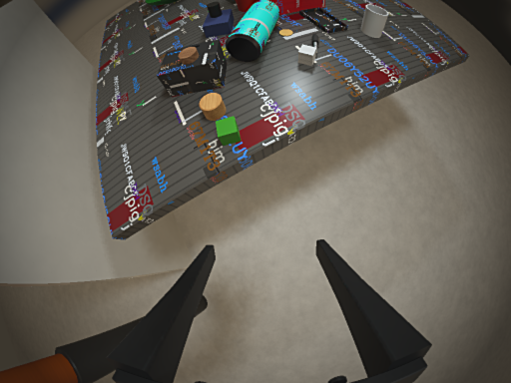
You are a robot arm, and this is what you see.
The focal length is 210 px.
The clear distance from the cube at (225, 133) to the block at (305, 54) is 138 mm.
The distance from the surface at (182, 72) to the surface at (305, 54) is 167 mm.
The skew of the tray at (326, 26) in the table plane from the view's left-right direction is 65 deg.
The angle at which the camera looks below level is 73 deg.
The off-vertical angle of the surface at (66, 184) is 0 deg.
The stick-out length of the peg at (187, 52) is 11 mm.
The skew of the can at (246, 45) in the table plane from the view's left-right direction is 74 deg.
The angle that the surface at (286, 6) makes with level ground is 90 deg.
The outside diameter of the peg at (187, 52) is 25 mm.
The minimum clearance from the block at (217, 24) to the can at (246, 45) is 29 mm.
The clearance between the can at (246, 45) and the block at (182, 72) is 6 mm.
